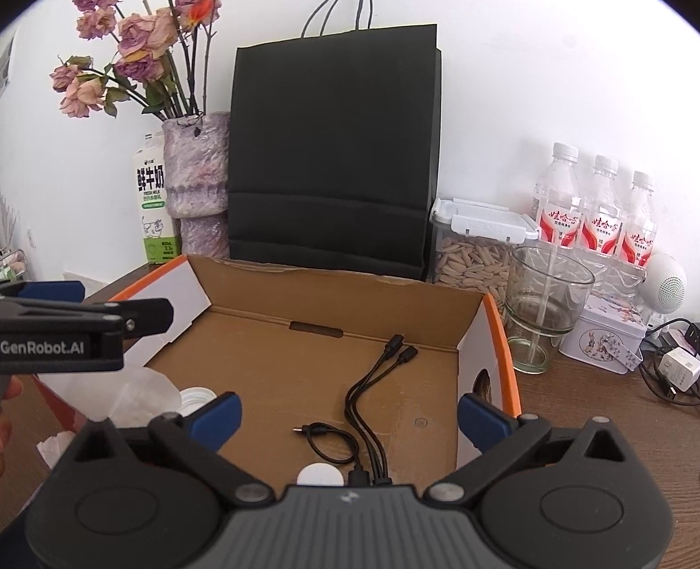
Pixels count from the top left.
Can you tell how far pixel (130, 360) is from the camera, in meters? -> About 0.253 m.
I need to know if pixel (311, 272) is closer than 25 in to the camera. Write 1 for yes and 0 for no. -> 1
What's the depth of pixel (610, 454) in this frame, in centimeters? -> About 5.8 cm.
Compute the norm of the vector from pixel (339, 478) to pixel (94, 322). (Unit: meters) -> About 0.161 m.
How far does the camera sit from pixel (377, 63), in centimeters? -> About 28.5 cm.
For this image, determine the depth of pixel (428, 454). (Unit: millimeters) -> About 208 mm.
